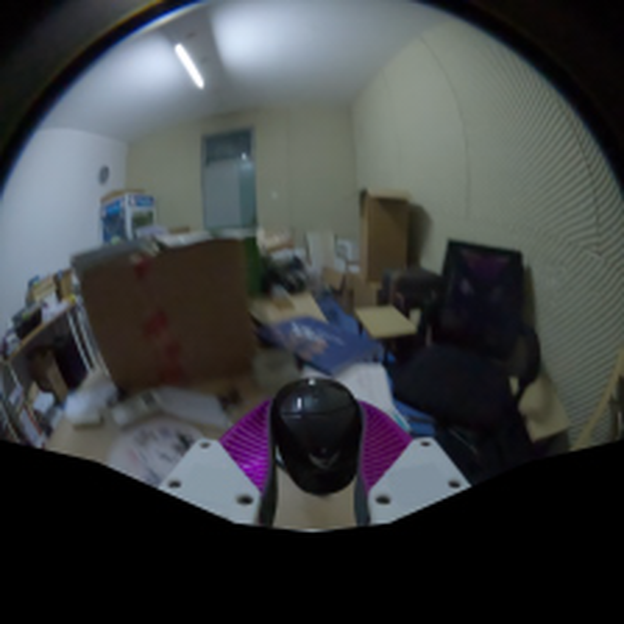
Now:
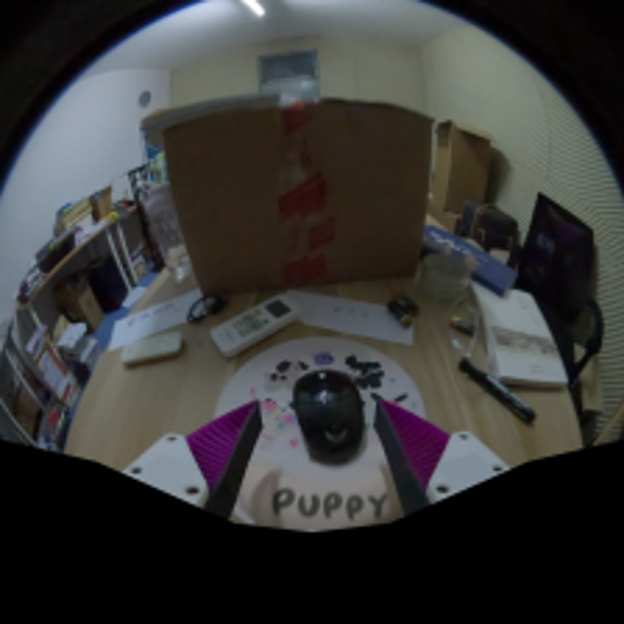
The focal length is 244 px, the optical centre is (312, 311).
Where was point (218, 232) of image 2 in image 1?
[114, 347]
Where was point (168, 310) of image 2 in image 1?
[95, 394]
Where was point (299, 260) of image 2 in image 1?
[164, 366]
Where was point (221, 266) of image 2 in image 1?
[121, 368]
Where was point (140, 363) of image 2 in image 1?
[80, 425]
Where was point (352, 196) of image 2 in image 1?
[185, 319]
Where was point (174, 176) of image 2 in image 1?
[86, 308]
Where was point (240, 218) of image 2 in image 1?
[124, 338]
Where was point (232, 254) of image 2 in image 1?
[125, 361]
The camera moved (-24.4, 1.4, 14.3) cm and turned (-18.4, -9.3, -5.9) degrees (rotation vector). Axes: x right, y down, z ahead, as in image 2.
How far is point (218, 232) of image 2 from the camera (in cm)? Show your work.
In image 1: (114, 347)
Lens distortion: too large to triangulate
Estimated depth ≈ 34.9 cm
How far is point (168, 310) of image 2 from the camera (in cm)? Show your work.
In image 1: (95, 394)
Lens distortion: too large to triangulate
Estimated depth ≈ 40.6 cm
